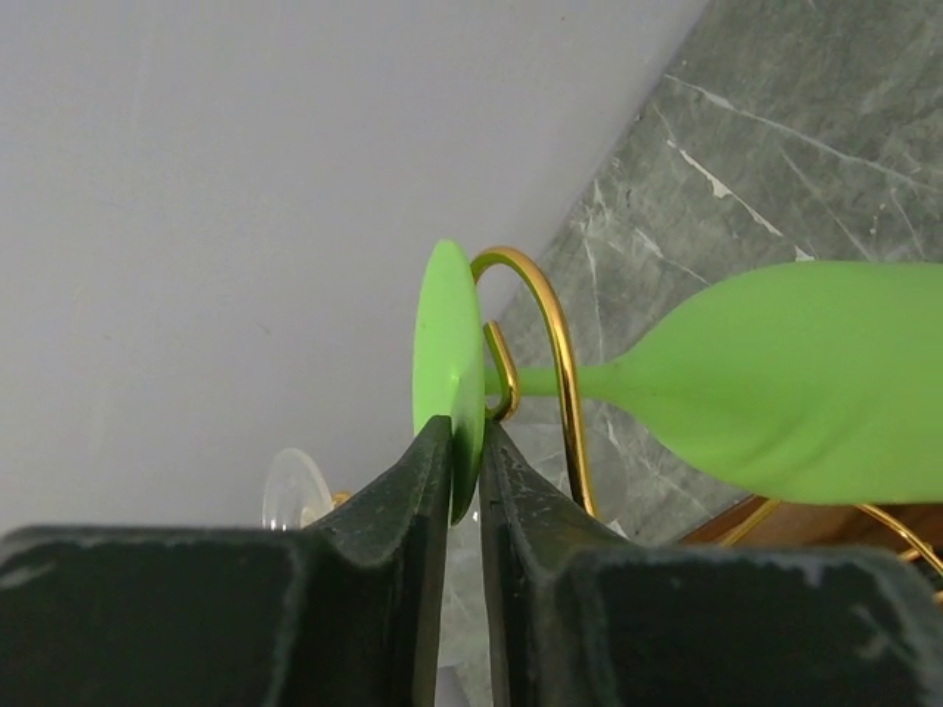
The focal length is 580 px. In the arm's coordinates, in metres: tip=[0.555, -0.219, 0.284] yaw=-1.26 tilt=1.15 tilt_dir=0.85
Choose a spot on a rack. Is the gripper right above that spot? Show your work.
Rack: at (568, 376)
Going straight down, the gripper lands at: (474, 430)
Offset right in the picture ≈ 0.032 m
Offset up in the picture ≈ 0.014 m
Picture right, in the arm's axes = (cos(yaw), sin(yaw)) = (cos(-1.26), sin(-1.26)) = (0.306, -0.952)
Picture up, in the arm's axes = (-sin(yaw), cos(yaw)) = (0.952, 0.306)
Move = offset right × picture right + offset up × picture up = 0.032 × (0.306, -0.952) + 0.014 × (0.952, 0.306) = (0.023, -0.026) m
New position = tip + move = (0.555, -0.219) + (0.023, -0.026) = (0.578, -0.245) m
Length of the move = √(0.023² + (-0.026)²) = 0.035 m
Lined up (within 0.02 m)? 0.035 ≥ 0.02, so no
